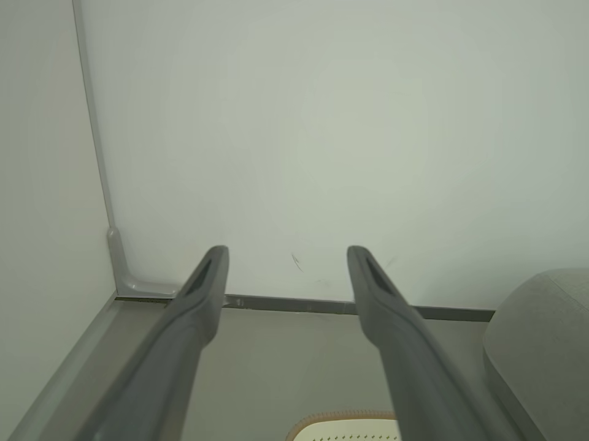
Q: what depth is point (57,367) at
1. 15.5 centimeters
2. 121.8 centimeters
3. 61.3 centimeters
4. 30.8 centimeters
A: 3
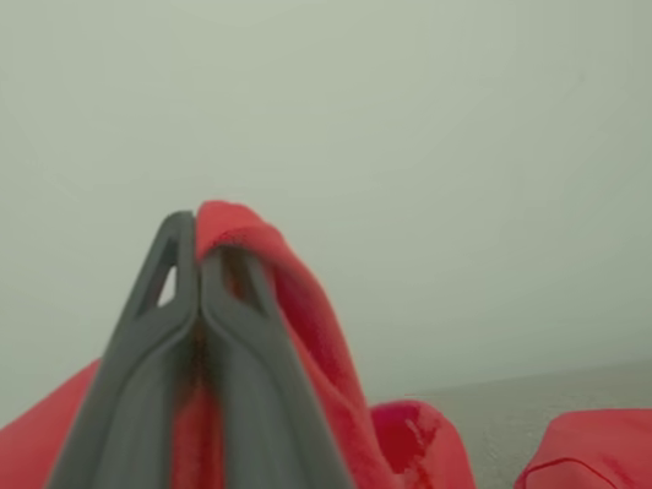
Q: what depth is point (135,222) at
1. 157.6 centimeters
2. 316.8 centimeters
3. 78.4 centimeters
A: 3
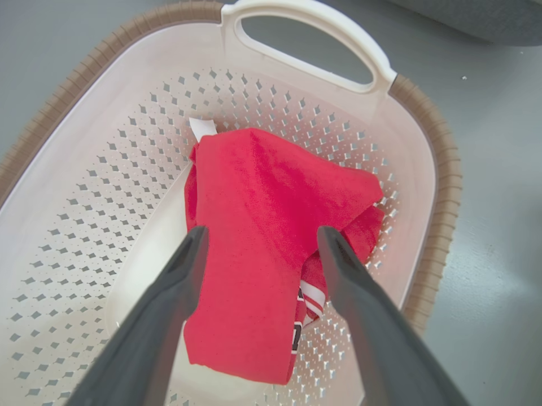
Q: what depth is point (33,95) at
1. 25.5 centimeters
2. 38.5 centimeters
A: 2
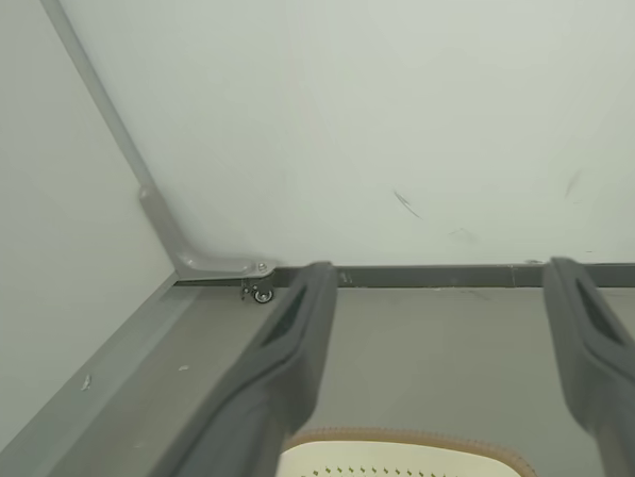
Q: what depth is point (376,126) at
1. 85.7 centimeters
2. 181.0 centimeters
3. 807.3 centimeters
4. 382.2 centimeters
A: 1
